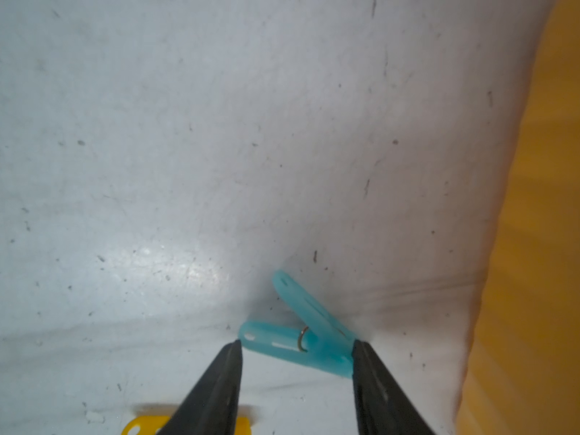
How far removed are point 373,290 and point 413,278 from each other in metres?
0.017

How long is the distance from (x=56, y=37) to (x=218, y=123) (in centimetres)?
5.2

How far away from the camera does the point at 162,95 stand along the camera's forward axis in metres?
0.081

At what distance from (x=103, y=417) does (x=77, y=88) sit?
5.22 inches

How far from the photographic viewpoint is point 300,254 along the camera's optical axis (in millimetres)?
96

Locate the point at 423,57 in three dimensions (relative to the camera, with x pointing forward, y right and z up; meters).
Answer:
(0.078, 0.044, 0.049)

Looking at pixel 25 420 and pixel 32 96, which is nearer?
pixel 32 96

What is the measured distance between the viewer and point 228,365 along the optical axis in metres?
0.080

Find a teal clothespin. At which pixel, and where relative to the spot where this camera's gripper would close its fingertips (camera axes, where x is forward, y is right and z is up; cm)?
(320, 324), offset (0.6, 0.9, 0.9)

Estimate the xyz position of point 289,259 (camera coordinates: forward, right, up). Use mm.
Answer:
(97, 0, -16)

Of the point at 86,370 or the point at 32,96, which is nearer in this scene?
the point at 32,96

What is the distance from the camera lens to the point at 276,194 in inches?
3.55

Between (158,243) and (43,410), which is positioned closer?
(158,243)

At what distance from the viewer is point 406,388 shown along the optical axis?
11.4 cm

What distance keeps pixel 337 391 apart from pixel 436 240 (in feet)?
0.261

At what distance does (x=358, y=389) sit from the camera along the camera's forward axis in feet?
0.288

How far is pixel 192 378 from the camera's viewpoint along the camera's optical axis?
112mm

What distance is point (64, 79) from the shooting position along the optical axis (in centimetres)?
8.0

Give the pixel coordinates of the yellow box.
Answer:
(579,226)
